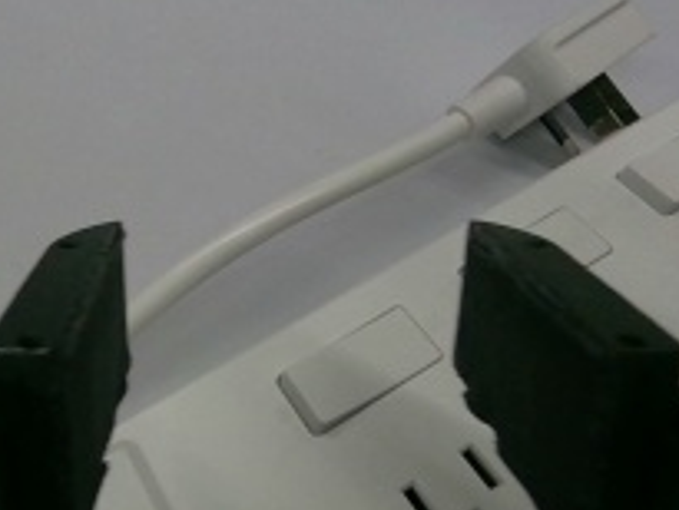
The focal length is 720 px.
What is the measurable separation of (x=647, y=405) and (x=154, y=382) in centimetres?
11.9

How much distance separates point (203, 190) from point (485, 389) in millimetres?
121

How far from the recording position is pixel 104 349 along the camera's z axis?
0.266 ft

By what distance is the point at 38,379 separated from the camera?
66 millimetres

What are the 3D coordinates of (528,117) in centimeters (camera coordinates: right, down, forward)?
(4.7, -3.5, 19.1)

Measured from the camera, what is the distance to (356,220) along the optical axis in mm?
194

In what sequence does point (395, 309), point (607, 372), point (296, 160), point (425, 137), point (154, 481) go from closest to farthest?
point (607, 372), point (154, 481), point (395, 309), point (425, 137), point (296, 160)

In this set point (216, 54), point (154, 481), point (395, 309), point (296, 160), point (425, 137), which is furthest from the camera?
point (216, 54)

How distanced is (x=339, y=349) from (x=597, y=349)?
73 millimetres

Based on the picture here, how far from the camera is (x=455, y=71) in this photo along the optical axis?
0.226m

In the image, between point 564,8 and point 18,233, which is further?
point 564,8

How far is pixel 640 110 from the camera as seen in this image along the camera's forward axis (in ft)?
0.716

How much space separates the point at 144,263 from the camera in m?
0.183

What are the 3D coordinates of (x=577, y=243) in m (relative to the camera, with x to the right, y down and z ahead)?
(0.049, -0.003, 0.159)

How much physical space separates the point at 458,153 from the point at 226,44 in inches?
3.32

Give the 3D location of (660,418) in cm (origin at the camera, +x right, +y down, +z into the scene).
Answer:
(3.0, 1.6, 7.5)

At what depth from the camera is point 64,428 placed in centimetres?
6.8

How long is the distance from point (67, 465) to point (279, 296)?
0.113 m

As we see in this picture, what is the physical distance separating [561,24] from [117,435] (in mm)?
139

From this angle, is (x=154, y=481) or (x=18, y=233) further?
(x=18, y=233)

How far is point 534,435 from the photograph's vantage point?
85 mm

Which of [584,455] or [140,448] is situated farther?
[140,448]

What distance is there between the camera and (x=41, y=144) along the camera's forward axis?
0.206 meters
